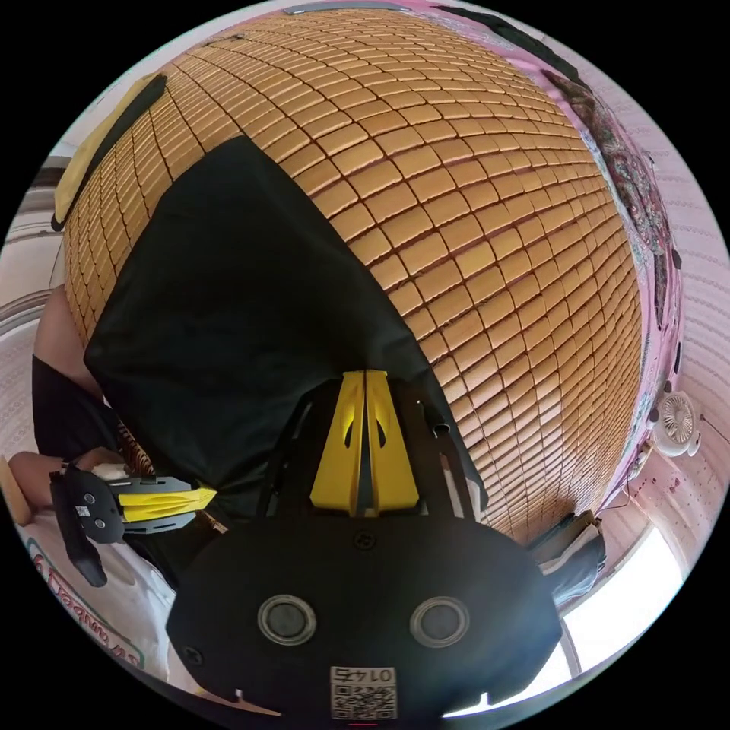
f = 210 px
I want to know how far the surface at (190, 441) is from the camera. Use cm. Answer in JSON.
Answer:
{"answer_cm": 16.7}
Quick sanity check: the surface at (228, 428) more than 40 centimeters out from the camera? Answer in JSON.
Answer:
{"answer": false}
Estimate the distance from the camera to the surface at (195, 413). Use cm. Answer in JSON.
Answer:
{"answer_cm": 15.8}
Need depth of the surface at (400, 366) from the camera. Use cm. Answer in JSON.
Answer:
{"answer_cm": 16.2}
